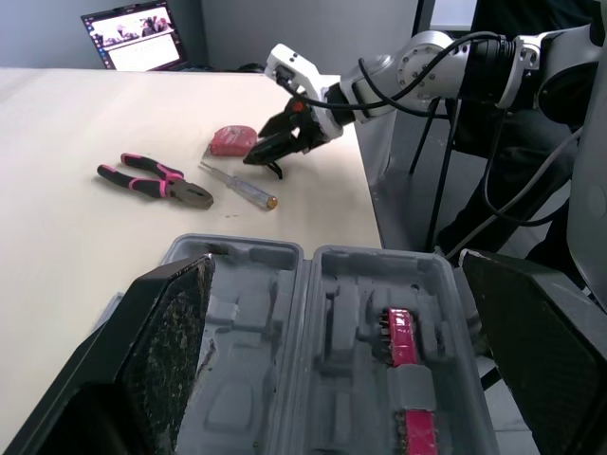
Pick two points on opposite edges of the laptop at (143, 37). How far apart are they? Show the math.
Actual size ≈ 21.8 cm
Endpoints: (97, 49), (176, 30)
Size in pixels = √((176 − 97)² + (49 − 30)²) = 81 px
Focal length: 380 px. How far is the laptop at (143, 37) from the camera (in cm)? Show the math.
Distance from the camera = focal length × actual size ÷ size in pixels = 380 × 21.8 ÷ 81 = 102.3 cm
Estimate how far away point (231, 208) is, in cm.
39.7
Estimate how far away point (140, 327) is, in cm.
6.3
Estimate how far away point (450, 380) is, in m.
0.244
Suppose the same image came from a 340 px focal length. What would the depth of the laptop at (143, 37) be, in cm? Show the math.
Distance from the camera = focal length × actual size ÷ size in pixels = 340 × 21.8 ÷ 81 = 91.5 cm
